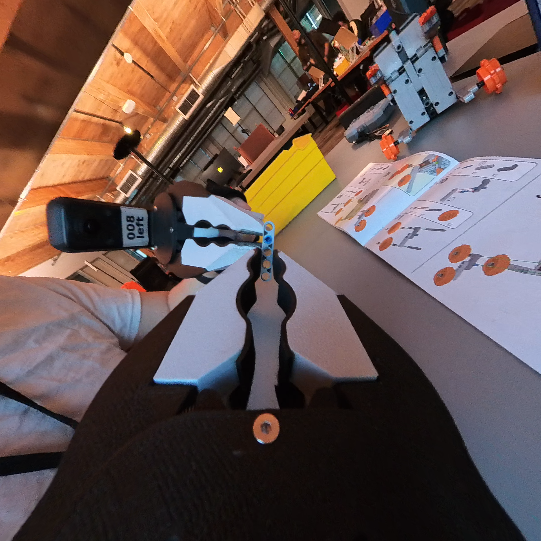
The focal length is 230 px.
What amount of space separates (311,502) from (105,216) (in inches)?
9.46

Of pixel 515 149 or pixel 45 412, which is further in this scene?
pixel 45 412

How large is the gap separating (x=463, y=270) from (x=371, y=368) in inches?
5.64

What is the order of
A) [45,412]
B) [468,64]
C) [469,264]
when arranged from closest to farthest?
[469,264] < [45,412] < [468,64]

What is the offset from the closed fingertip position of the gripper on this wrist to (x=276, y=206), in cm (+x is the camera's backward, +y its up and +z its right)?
(-34.6, 12.7, 1.5)

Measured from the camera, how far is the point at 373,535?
37mm

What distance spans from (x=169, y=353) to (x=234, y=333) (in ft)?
0.07

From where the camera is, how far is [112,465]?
0.04m

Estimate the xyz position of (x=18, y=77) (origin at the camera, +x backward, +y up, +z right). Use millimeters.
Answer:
(-2097, 1779, -2329)

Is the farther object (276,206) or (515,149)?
(276,206)

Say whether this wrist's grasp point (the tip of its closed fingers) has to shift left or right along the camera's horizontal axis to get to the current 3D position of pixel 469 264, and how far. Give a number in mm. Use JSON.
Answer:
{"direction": "right", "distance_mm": 141}

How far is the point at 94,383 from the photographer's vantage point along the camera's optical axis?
0.30m

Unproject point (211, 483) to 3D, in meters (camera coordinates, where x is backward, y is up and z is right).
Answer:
(-0.043, -0.040, -0.011)

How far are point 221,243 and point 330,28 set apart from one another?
3.72m

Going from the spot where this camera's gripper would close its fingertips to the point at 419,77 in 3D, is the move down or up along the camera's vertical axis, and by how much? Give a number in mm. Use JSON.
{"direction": "up", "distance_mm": 242}

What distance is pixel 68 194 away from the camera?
16.185 ft

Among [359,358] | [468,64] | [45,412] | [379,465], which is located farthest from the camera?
[468,64]

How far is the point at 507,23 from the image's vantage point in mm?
359

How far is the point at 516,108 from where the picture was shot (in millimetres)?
225

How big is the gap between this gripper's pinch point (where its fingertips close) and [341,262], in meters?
0.15

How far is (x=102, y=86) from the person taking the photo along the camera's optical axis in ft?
11.91

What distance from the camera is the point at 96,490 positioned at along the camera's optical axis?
42 millimetres

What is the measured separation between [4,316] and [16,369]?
2.91 inches

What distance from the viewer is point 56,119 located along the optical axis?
227.7cm

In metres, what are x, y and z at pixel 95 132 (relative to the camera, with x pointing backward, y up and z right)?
(-4.726, 2.884, -3.634)

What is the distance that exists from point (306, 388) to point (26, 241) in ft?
23.23

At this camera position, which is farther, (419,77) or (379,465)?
(419,77)
